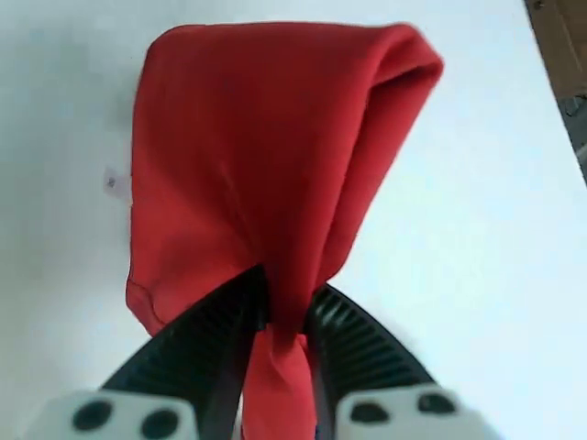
Looking through the camera, the surface at 389,340 is about 97mm away.
The direct distance between the surface at 16,115 and the surface at 56,121 works out to 22mm.
In the comparison between the surface at 85,425 and the surface at 16,115, the closer to the camera is the surface at 85,425.
